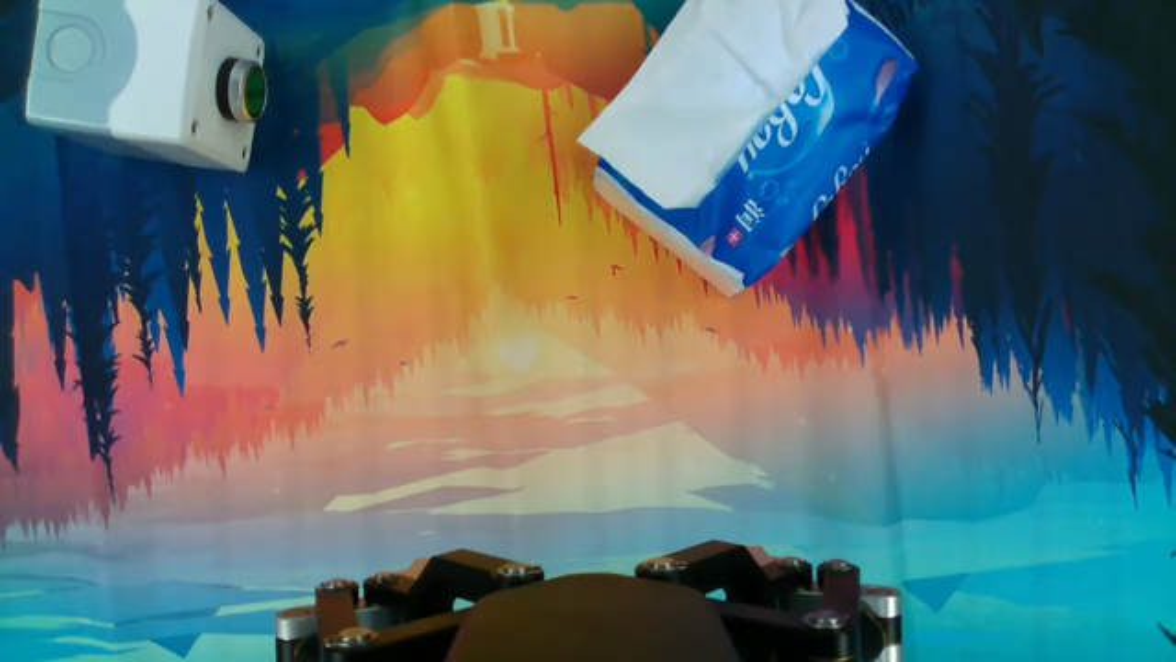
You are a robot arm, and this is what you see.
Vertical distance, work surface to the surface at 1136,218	0.0 inches.
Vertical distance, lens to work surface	17.5 inches.
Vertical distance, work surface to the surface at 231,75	2.0 inches.
